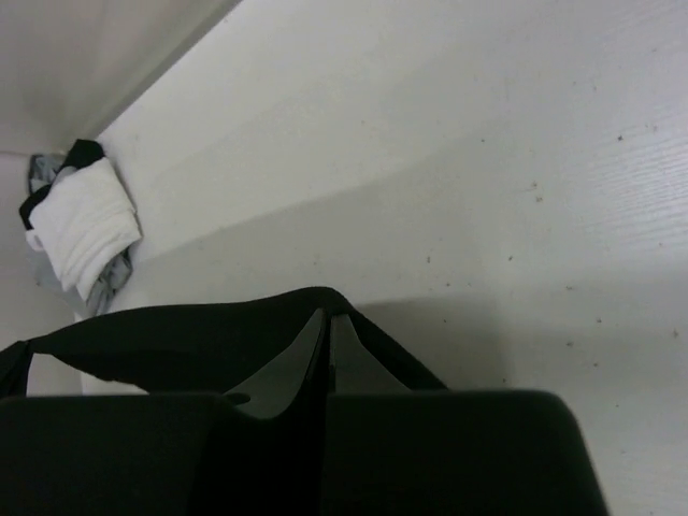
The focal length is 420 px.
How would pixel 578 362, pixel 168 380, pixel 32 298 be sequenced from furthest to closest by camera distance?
pixel 32 298, pixel 168 380, pixel 578 362

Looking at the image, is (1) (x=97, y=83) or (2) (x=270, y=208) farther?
(1) (x=97, y=83)

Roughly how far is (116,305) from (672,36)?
0.650m

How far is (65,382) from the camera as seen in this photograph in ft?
2.482

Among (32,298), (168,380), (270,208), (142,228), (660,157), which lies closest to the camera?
(660,157)

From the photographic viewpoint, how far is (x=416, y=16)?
273mm

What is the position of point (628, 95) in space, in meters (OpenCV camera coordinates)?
(0.136, -0.080, 0.201)

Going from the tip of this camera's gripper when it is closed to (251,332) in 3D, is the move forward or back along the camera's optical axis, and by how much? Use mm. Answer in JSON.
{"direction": "forward", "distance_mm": 66}

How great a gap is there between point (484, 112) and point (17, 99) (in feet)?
2.101

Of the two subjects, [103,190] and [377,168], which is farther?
[103,190]

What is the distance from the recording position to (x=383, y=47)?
0.291 m

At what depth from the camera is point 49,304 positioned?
76.4 cm

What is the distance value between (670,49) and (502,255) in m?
0.121

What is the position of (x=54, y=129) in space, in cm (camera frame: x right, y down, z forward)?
(-47.3, -21.5, 67.8)

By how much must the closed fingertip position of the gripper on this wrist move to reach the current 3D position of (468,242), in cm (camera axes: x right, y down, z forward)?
(7.9, -3.1, 10.8)

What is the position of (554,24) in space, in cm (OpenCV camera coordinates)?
(11.0, -12.6, 22.1)

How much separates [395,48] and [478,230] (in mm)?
138

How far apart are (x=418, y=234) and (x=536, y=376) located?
11.0cm

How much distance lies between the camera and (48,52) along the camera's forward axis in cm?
47.9

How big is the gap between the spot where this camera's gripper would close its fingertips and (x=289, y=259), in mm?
216

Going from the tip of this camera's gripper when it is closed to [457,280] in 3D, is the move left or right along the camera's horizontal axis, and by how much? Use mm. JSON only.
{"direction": "right", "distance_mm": 74}

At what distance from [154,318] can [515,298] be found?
221 millimetres

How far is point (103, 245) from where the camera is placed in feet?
1.734

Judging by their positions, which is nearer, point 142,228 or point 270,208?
point 270,208

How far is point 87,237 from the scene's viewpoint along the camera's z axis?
53.7 centimetres

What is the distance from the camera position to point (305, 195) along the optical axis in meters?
0.344

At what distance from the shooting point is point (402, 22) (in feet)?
0.920
